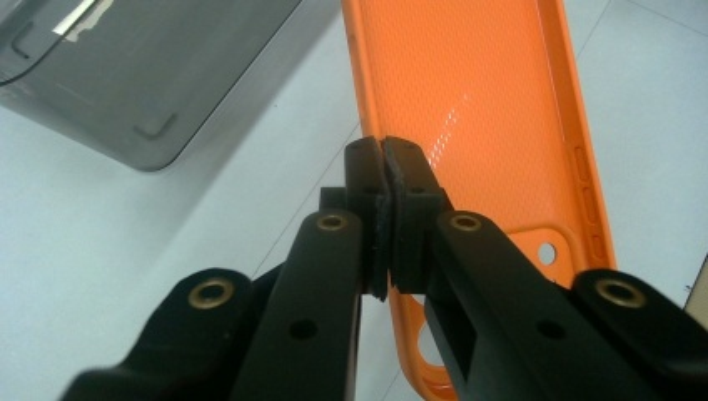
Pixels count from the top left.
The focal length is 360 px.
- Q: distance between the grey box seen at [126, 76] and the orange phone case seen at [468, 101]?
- 22.0 cm
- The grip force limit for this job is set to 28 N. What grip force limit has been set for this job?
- 28 N
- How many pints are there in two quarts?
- Four pints
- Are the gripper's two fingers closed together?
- Yes, the two fingers are closed together.
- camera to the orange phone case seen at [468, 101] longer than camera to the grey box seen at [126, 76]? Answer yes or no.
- no
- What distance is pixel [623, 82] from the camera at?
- 22.3 cm
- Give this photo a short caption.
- Black gripper over an orange phone case
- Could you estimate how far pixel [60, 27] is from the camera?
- 24.2 cm
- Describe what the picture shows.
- A closed black gripper is held above an orange phone case on a pale surface, with a translucent grey container at the upper left.
